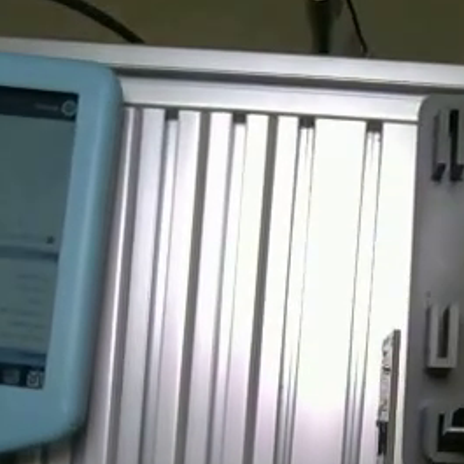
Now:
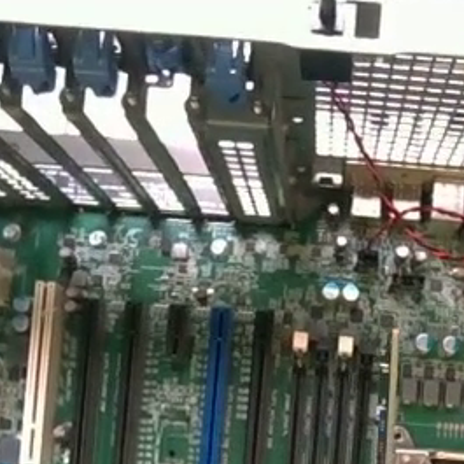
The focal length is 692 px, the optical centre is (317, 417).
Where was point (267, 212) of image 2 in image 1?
out of view
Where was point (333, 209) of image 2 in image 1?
out of view
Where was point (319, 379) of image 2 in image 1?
out of view
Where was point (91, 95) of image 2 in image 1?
out of view
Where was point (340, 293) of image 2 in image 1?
out of view
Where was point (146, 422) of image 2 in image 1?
out of view
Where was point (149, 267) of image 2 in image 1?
out of view
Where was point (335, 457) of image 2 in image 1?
out of view
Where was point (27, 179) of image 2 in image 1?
out of view
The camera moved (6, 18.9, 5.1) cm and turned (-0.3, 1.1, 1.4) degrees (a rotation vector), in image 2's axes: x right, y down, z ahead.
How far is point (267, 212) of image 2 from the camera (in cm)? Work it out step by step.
In image 1: out of view, so can't triangulate
Depth by eye ~ 31.4 cm
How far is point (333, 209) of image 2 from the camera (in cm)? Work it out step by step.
In image 1: out of view, so can't triangulate
Depth by eye ~ 31.9 cm
